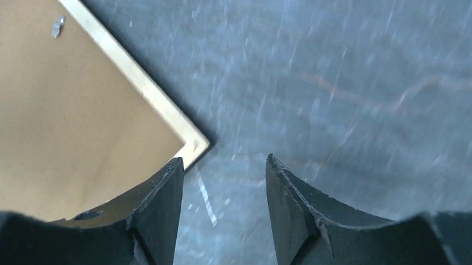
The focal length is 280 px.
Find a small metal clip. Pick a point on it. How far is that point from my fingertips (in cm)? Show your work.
Where the fingertips would meet: pixel (224, 163), depth ≈ 15.0 cm
Small metal clip: pixel (57, 27), depth ≈ 27.5 cm
Forward = object depth - fingertip depth = 27.5 - 15.0 = 12.5 cm
Right of the fingertips ≈ -16.8 cm
Down from the fingertips ≈ -12.1 cm
Total distance = √(forward² + right² + down²) = √(12.5² + (-16.8)² + (-12.1)²) = 24.2 cm
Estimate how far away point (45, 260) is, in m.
0.04
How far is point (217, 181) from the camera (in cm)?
24.9
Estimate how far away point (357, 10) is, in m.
0.23
